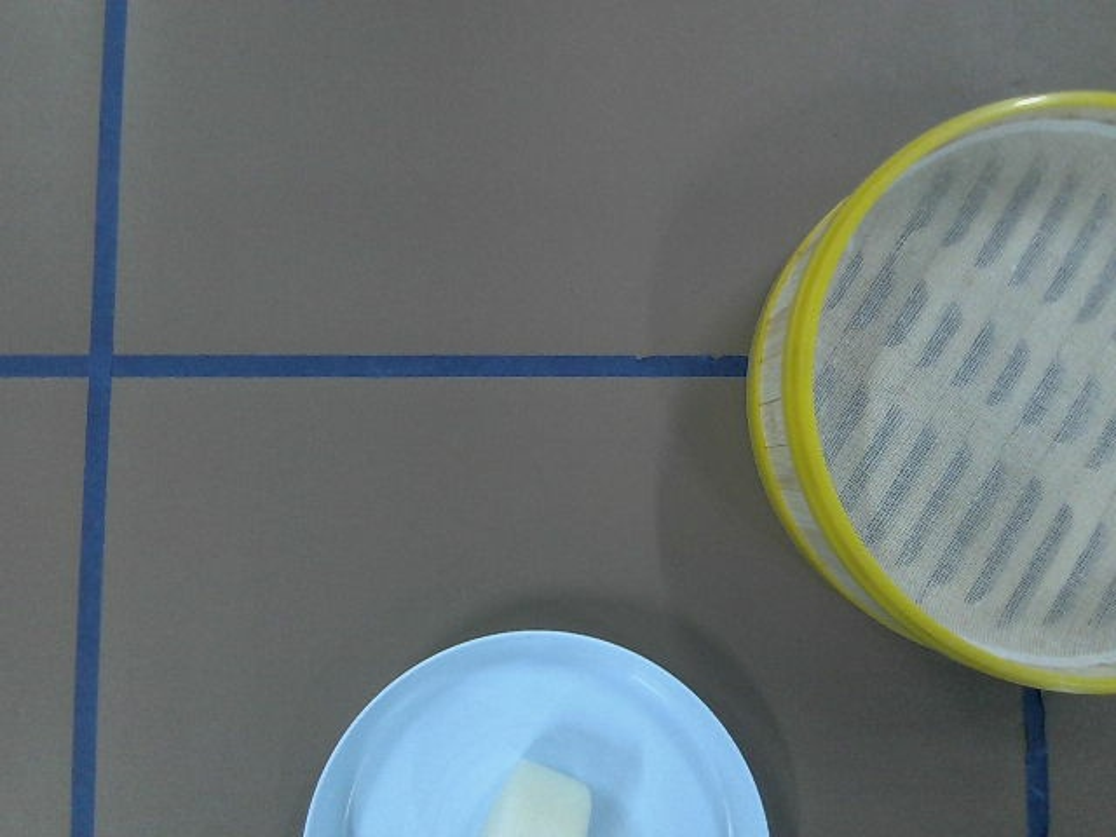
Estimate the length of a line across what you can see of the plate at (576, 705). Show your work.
True size ≈ 15.0 cm
Opposite edges: (346, 734), (726, 734)
Apparent size = 726 − 346 = 380 px
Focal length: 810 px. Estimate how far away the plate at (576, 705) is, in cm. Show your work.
Depth = focal length × true size ÷ apparent size = 810 × 15.0 ÷ 380 = 32.0 cm
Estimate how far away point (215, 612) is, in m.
0.34
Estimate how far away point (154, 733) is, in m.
0.34
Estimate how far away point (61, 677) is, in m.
0.34
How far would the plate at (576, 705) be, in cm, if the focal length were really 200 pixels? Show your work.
Depth = focal length × true size ÷ apparent size = 200 × 15.0 ÷ 380 = 7.9 cm
